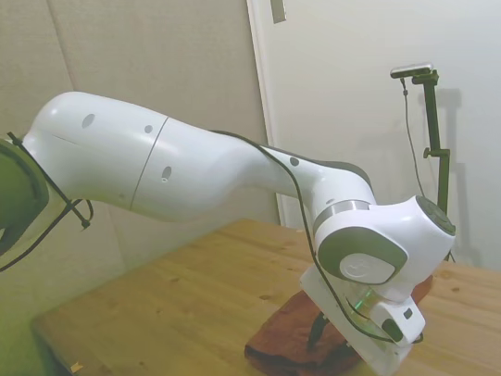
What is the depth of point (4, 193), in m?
0.29
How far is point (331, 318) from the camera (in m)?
0.58
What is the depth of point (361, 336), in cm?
54.4
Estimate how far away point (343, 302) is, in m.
0.56
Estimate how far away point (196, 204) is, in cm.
37.0
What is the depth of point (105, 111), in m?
0.34
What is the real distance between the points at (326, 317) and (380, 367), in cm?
10.8
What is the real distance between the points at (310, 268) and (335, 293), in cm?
5.6
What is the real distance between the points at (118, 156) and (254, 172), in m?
0.18
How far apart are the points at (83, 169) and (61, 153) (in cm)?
2.3
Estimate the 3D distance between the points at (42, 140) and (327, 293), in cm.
43.0
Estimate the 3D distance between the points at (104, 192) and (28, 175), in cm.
6.2
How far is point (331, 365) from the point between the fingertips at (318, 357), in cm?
3.7
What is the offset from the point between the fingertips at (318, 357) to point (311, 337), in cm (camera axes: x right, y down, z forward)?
-1.2, -3.8, -1.1
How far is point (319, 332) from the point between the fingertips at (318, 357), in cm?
5.8
